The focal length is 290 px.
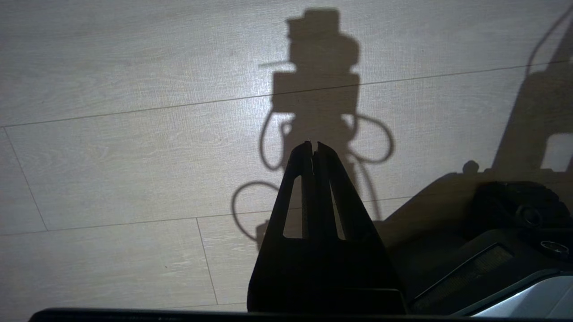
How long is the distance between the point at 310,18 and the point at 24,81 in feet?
1.485

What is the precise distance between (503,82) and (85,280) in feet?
2.674

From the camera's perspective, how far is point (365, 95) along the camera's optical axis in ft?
1.464

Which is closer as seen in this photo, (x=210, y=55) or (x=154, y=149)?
(x=210, y=55)

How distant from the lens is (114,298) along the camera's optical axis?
0.578 meters

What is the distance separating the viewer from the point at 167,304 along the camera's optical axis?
578 millimetres

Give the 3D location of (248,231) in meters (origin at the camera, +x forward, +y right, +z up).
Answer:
(0.522, -0.068, -0.118)

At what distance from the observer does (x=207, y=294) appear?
568mm

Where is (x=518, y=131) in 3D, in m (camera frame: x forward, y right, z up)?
(0.458, 0.368, 0.054)

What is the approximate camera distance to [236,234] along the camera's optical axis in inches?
20.65

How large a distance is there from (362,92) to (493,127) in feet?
0.717

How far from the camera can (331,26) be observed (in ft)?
1.367

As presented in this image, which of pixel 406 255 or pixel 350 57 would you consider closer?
pixel 350 57

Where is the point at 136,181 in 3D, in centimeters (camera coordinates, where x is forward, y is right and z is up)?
(49.8, -25.9, -2.7)

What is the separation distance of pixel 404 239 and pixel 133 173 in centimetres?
48.8

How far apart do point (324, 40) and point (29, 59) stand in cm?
44.9

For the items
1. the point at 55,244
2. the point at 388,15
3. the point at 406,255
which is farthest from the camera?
the point at 55,244

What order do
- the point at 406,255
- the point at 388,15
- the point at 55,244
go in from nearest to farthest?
the point at 388,15
the point at 406,255
the point at 55,244

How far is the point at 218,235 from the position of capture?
526 mm

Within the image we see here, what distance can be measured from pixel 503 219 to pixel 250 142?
39.1cm

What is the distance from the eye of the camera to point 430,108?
45.0cm

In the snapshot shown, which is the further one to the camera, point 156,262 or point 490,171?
point 156,262

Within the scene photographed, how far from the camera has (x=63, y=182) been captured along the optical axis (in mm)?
503
